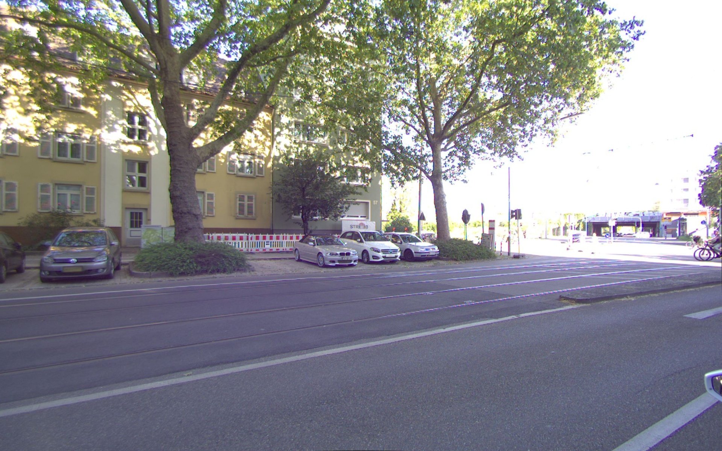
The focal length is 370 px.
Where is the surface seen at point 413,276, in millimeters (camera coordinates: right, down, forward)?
(1485, 1401, 11088)

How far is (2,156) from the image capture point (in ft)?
65.5

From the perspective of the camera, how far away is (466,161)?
24342 mm

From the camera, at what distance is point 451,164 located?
86.8 ft

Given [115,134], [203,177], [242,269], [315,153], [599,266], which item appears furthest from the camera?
[315,153]

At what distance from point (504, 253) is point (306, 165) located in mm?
13983

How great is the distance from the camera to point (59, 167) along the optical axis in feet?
69.9

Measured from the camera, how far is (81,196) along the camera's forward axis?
21.8 m

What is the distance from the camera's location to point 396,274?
11.8 meters

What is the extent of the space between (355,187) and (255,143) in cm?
877

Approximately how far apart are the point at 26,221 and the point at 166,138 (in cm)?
1156

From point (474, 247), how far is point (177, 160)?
15349 mm

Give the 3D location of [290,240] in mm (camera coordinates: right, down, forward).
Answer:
(-4406, 727, 22319)

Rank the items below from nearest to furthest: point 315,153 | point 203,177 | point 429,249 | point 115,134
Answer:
point 429,249, point 115,134, point 203,177, point 315,153

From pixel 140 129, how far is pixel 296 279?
72.7 feet

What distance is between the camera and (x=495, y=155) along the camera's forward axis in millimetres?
25955

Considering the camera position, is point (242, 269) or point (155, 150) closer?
point (242, 269)

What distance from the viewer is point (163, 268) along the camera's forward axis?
12372 millimetres

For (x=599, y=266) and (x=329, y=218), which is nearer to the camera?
(x=599, y=266)

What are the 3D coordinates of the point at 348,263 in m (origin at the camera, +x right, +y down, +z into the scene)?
(-0.70, 1.52, 16.69)

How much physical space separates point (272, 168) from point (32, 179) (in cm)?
1371

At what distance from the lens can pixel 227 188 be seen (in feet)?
86.4
